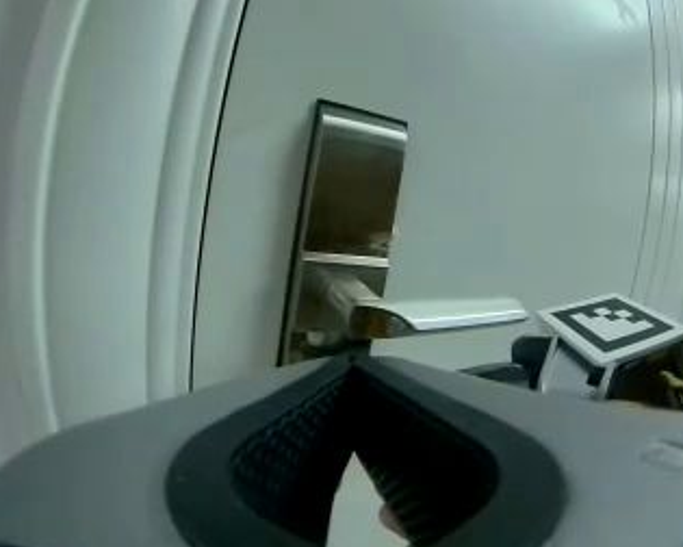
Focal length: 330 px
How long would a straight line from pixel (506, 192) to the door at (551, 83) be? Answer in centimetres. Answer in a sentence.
That's roughly 13.4cm.
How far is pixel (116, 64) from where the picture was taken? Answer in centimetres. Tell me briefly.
13.7cm, roughly.
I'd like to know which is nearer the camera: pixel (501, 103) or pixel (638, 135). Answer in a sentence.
Pixel (501, 103) is closer.
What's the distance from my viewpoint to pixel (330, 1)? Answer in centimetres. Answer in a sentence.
The depth is 17.9cm.
